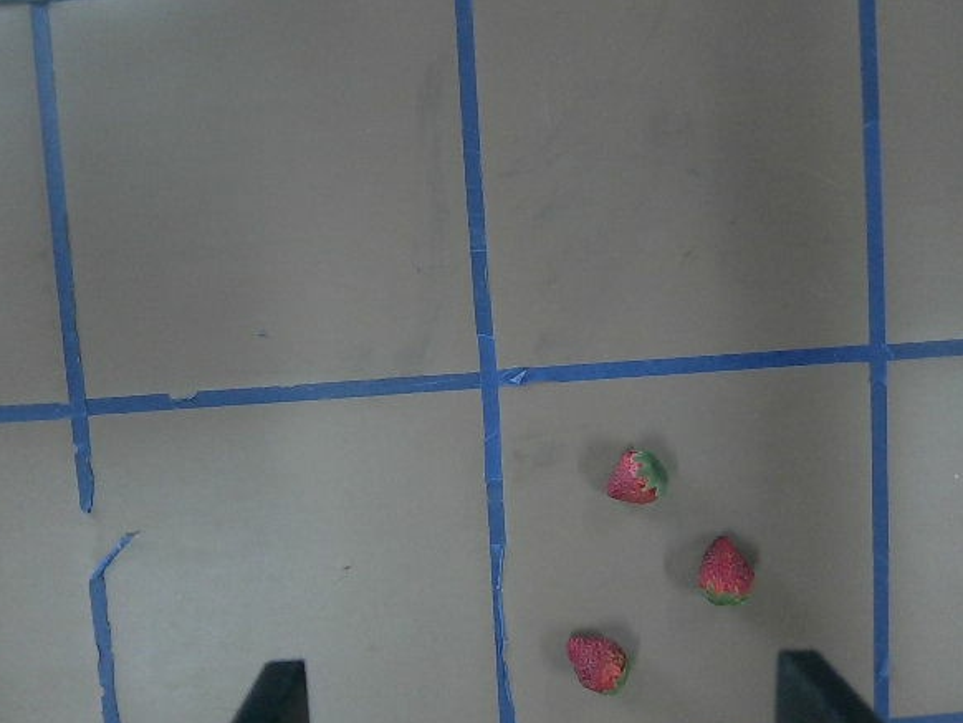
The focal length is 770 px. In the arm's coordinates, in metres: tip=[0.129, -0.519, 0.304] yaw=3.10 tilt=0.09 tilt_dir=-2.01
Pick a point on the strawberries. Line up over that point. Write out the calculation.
Strawberries: at (636, 478)
Going straight down, the gripper lands at: (487, 480)
Offset right in the image ~ 0.084 m
Offset up in the image ~ 0.002 m
Image right, in the arm's axes = (cos(yaw), sin(yaw)) = (cos(3.10), sin(3.10)) = (-0.999, 0.042)
Image up, in the arm's axes = (-sin(yaw), cos(yaw)) = (-0.042, -0.999)
Move = offset right * image right + offset up * image up = 0.084 * (-0.999, 0.042) + 0.002 * (-0.042, -0.999) = (-0.084, 0.002) m
Goal = tip + move = (0.129, -0.519) + (-0.084, 0.002) = (0.045, -0.517) m
Length of the move = sqrt((-0.084)**2 + 0.002**2) = 0.084 m
Lined up before the move (within 0.02 m)? 0.084 >= 0.02, so no
